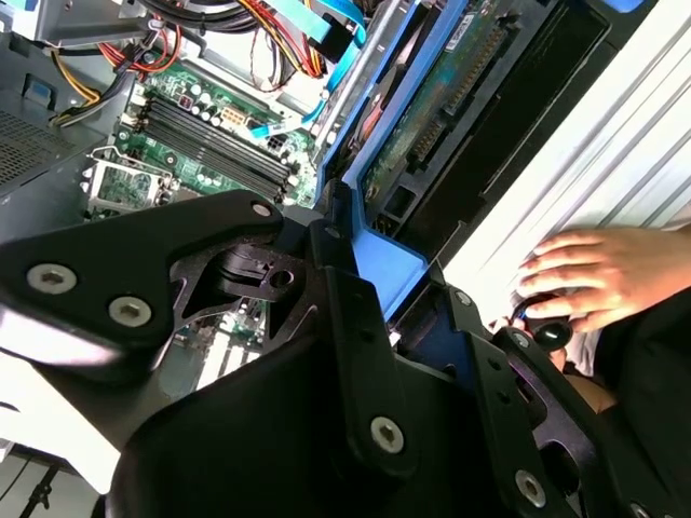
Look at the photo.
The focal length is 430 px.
Measured from the camera, is point column 214, row 372 farther than point column 431, row 110?
[A] No
[B] Yes
B
How far is point column 628, row 481 from point column 408, row 258?
[A] 7.6 cm
[B] 4.5 cm
A
What distance is there between point column 454, row 220 and point column 431, row 110?
[A] 3.5 cm
[B] 6.6 cm
A
How far does the camera sit from point column 628, row 481?
[A] 13.2 cm
[B] 5.5 cm
[C] 20.3 cm
[D] 8.5 cm
D
